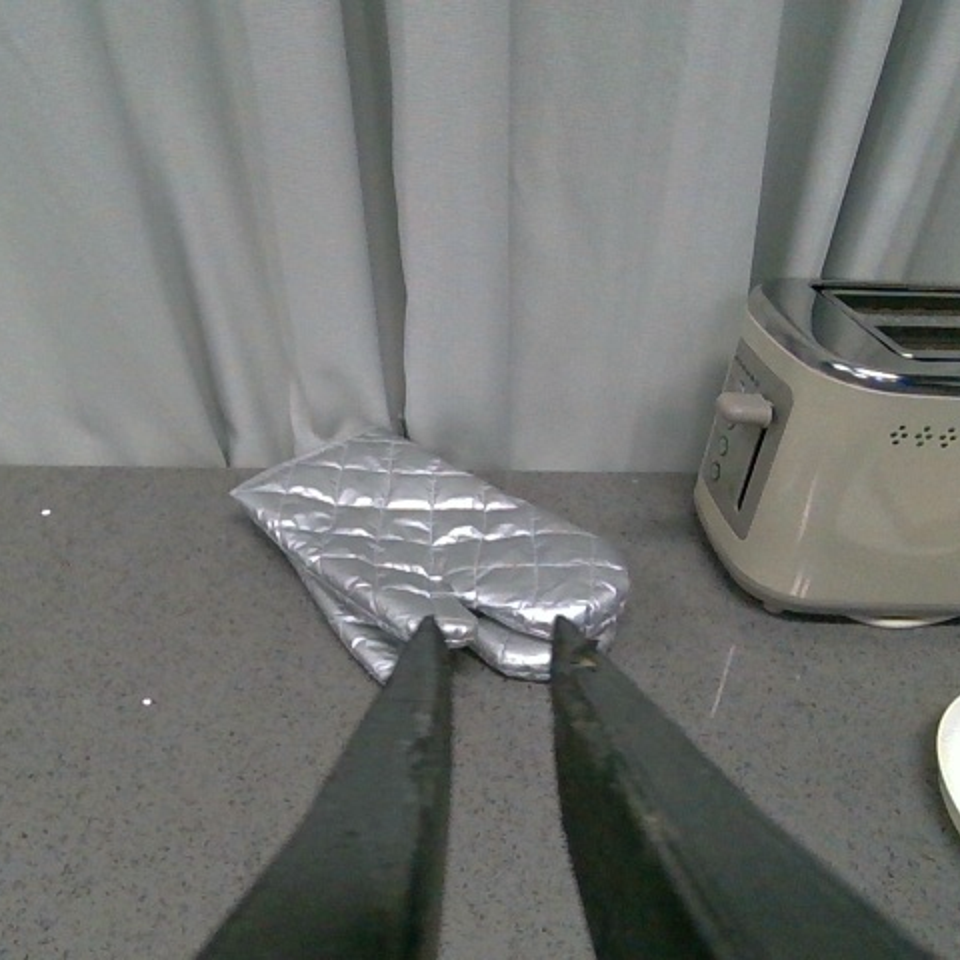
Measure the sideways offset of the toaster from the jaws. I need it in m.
Right by 0.261 metres
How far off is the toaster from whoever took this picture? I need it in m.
0.461 metres
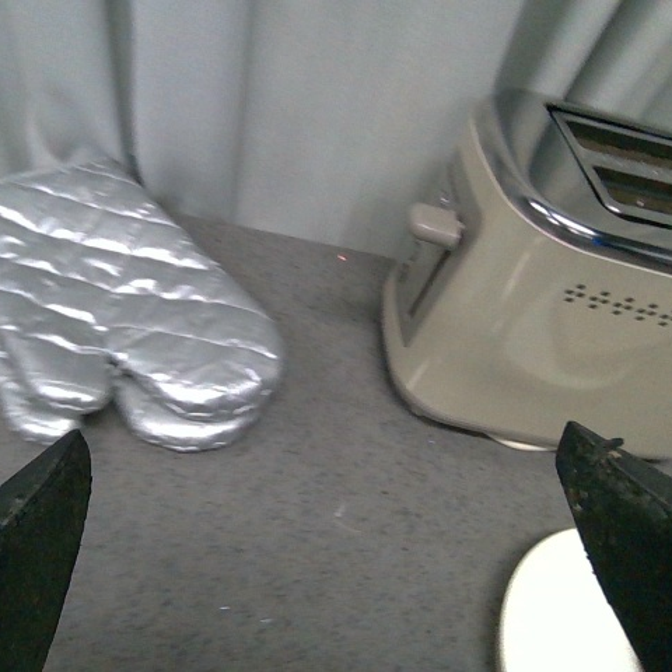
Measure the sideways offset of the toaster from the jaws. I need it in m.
Right by 0.139 metres
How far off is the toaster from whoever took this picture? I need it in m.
0.290 metres
